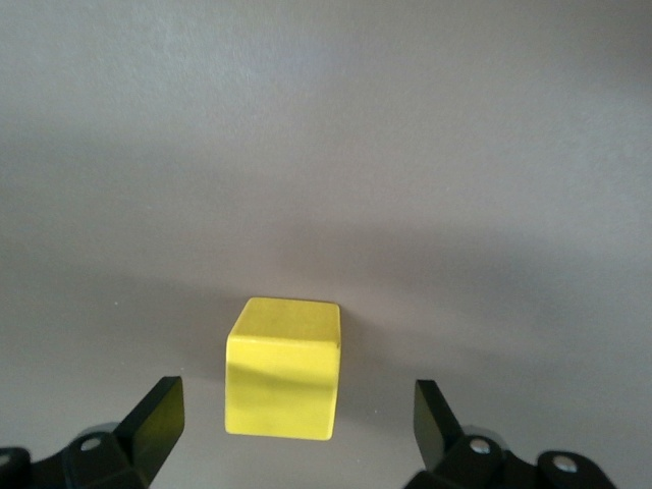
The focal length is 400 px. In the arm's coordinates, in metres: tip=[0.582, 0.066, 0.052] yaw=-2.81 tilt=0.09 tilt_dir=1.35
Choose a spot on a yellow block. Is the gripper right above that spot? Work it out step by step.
Yellow block: pixel (283, 382)
Where the gripper would land: (304, 378)
Gap right in the image: about -0.009 m
Gap up in the image: about -0.001 m
Image right, in the arm's axes = (cos(yaw), sin(yaw)) = (cos(-2.81), sin(-2.81)) = (-0.946, -0.326)
Image up, in the arm's axes = (-sin(yaw), cos(yaw)) = (0.326, -0.946)
Move = gap right * image right + gap up * image up = -0.009 * (-0.946, -0.326) + (-0.001) * (0.326, -0.946) = (0.008, 0.004) m
Goal = tip + move = (0.582, 0.066) + (0.008, 0.004) = (0.590, 0.070) m
Distance to move = sqrt(0.008^2 + 0.004^2) = 0.009 m
Lined up (within 0.02 m)? 0.009 < 0.02, so yes
